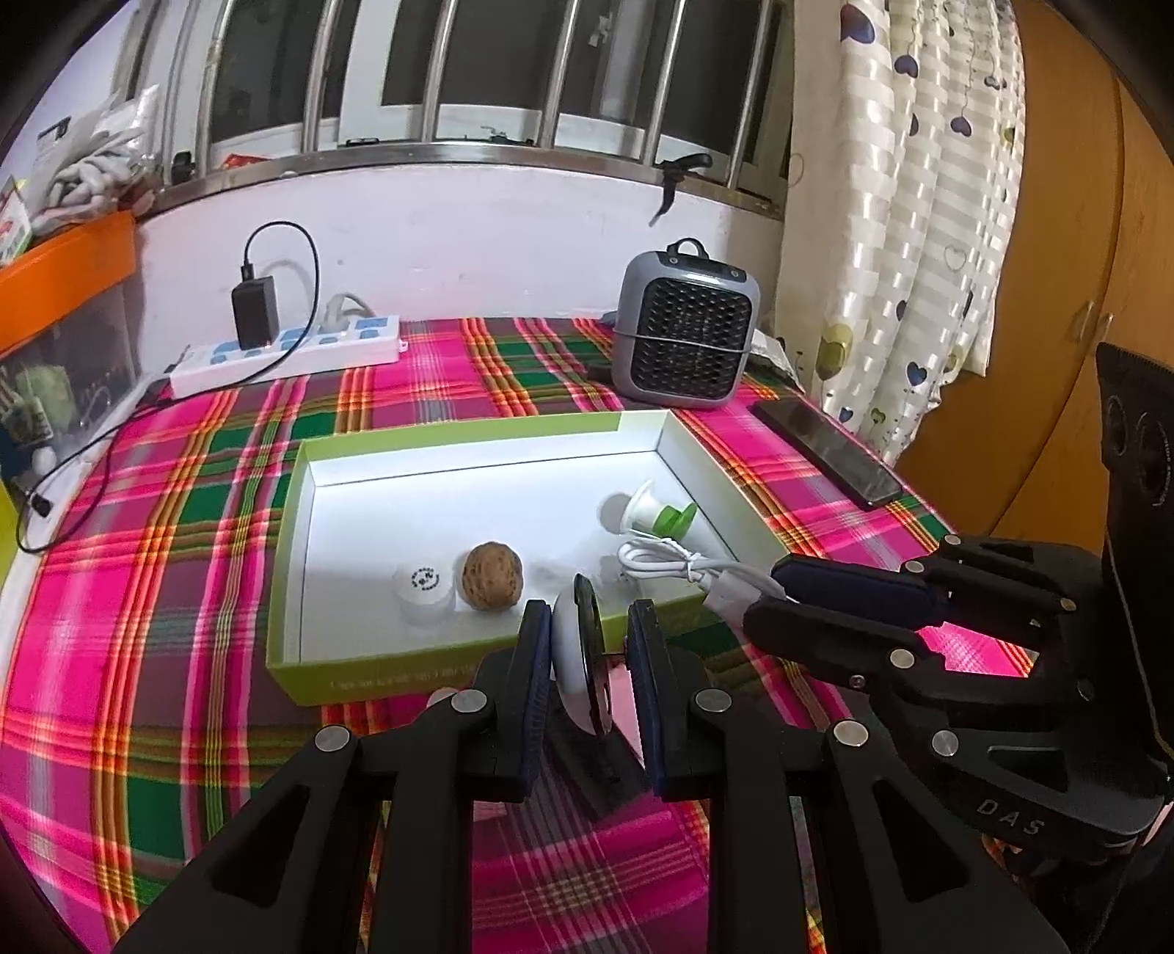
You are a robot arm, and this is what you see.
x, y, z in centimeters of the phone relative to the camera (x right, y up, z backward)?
19.7, 7.6, -39.8

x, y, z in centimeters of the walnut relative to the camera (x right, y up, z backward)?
-4.0, -3.5, -18.5

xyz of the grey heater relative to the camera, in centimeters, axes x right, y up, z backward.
7.8, 14.3, -33.1

